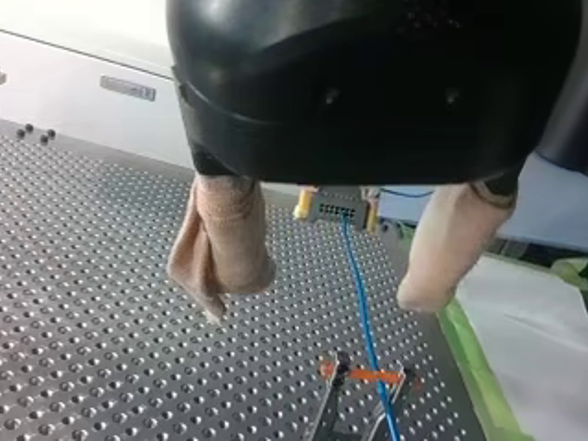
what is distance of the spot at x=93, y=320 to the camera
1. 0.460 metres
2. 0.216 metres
1.
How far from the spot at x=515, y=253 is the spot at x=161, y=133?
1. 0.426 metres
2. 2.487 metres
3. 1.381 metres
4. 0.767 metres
4.
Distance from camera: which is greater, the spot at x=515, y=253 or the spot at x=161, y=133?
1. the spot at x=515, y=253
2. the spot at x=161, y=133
2.
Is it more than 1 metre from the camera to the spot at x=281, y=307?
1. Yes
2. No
2.
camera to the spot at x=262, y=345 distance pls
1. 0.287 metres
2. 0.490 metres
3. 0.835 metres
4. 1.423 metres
2.
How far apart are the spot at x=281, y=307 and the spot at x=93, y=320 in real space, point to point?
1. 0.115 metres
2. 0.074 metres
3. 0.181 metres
3.
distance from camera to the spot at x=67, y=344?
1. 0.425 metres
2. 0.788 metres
1.
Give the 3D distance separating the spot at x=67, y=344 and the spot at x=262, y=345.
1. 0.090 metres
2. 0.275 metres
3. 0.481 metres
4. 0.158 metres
4.
